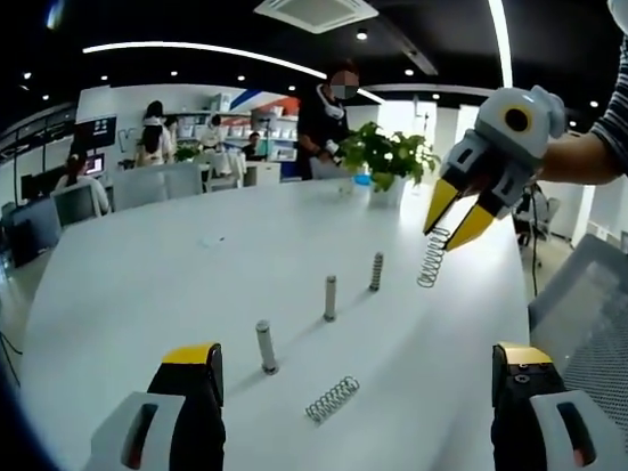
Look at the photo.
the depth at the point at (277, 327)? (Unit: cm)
around 26.7 centimeters

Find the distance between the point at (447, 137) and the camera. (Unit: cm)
around 362.5 centimeters

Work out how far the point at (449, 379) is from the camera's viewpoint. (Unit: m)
around 0.182 meters

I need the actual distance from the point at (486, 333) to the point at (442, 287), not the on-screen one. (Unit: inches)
around 4.9 inches

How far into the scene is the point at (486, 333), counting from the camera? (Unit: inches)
around 9.3 inches

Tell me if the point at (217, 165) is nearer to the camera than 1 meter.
no

